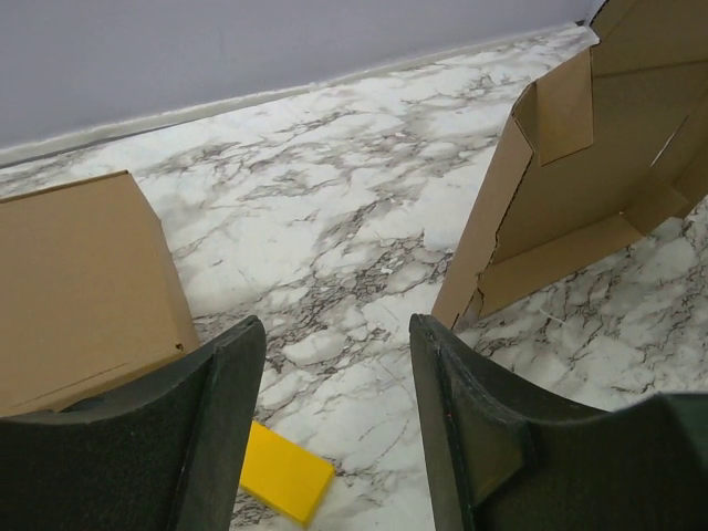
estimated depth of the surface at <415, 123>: 48.5 cm
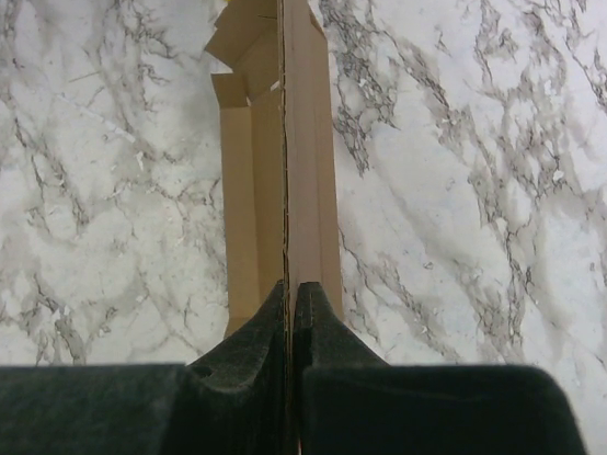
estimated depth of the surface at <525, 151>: 40.2 cm
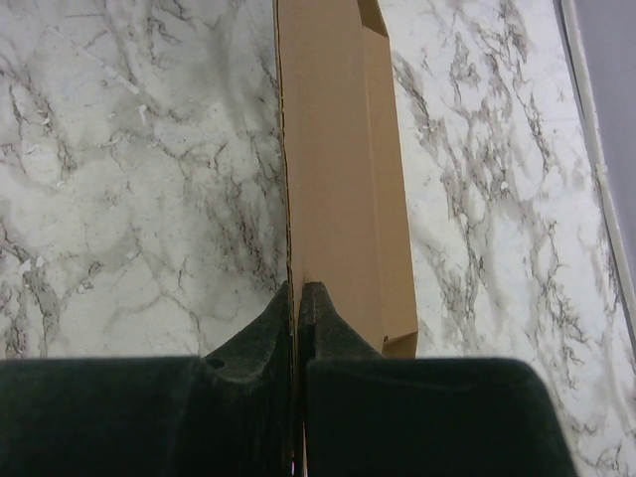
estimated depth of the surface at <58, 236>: 32.0 cm
